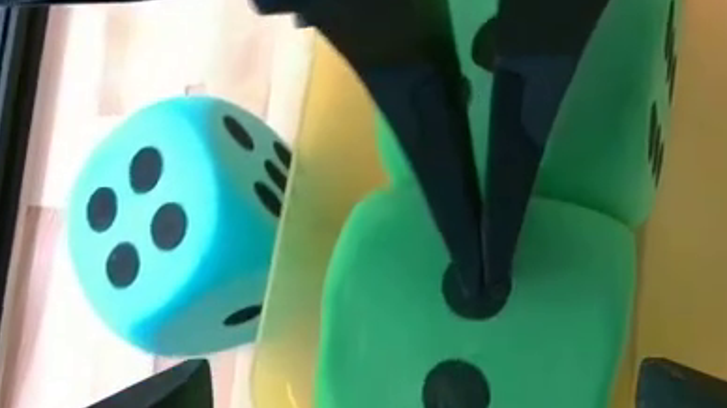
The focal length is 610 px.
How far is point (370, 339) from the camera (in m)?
0.16
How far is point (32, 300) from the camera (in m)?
0.36
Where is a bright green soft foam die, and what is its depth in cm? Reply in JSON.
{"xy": [461, 401], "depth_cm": 14.8}
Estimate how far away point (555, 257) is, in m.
0.14
